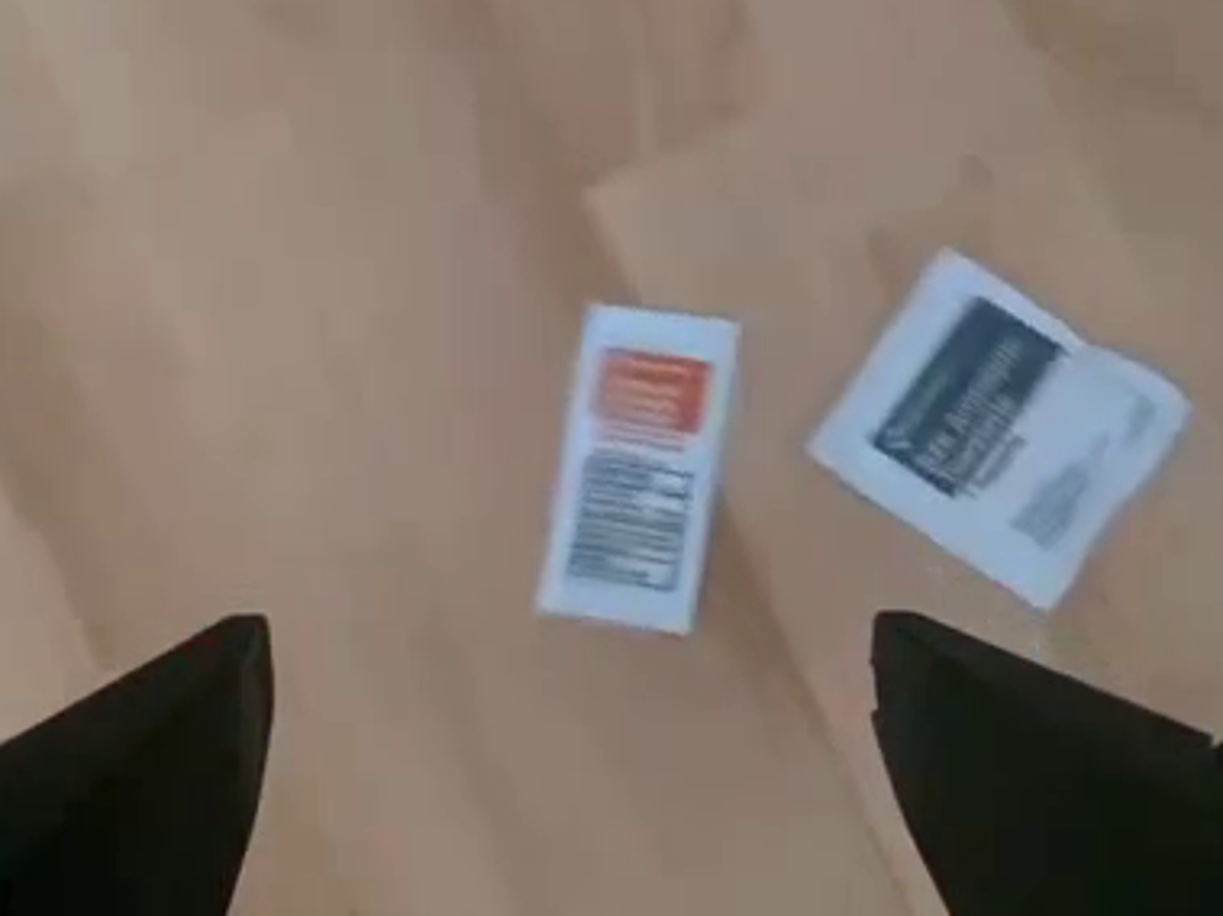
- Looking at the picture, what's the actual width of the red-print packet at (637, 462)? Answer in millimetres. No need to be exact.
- Somewhere near 32 millimeters.
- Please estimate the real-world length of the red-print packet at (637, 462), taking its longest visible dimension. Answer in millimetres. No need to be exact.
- I make the red-print packet at (637, 462) about 66 millimeters.
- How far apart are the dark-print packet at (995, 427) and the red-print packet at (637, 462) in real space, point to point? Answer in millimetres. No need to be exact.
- The distance is about 70 millimeters.
